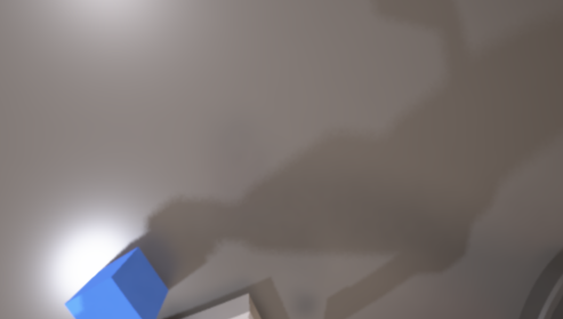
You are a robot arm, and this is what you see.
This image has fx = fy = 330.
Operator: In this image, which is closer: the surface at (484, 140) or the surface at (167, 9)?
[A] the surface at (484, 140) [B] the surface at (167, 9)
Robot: [B] the surface at (167, 9)
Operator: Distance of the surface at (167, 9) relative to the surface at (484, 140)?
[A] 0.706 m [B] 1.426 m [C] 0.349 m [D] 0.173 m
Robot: [D] 0.173 m
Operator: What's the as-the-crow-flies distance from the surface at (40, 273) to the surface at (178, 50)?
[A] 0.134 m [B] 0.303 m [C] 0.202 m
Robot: [A] 0.134 m
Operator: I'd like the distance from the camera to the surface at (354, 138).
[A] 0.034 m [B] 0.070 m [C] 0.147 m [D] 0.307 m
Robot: [C] 0.147 m
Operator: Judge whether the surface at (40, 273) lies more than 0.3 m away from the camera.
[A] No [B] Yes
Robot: [A] No
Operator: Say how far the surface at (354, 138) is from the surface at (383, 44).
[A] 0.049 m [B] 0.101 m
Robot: [A] 0.049 m
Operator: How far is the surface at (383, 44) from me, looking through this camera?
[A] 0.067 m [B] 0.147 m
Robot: [B] 0.147 m
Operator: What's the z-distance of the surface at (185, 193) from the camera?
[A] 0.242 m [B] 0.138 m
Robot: [B] 0.138 m
